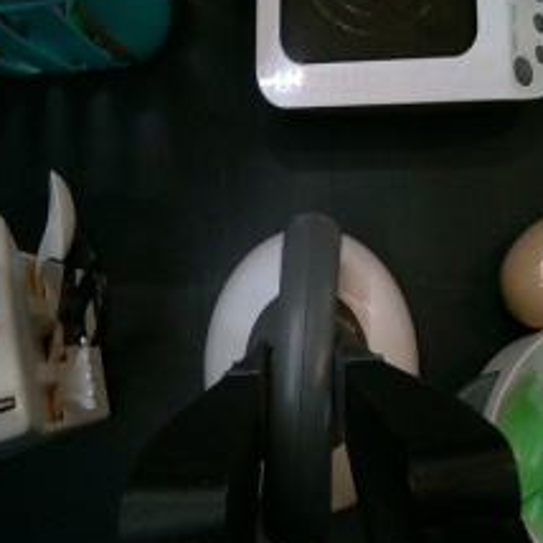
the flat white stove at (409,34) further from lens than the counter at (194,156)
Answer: no
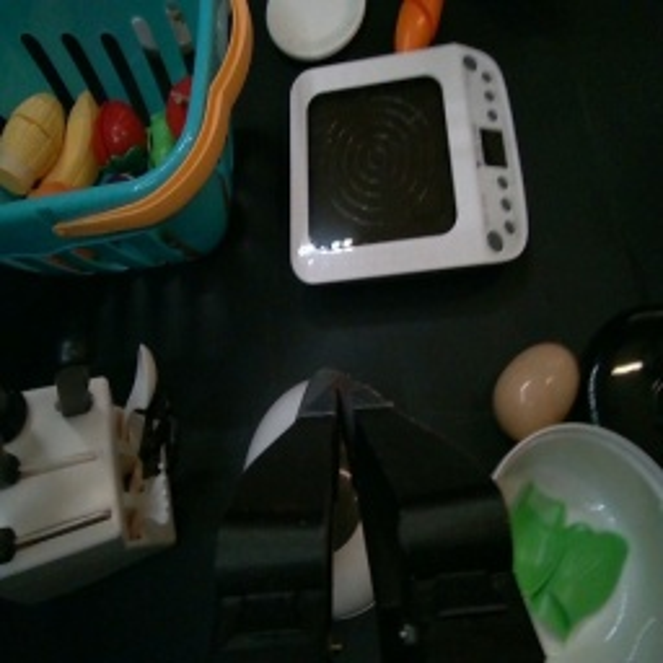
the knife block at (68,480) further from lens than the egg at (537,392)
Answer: no
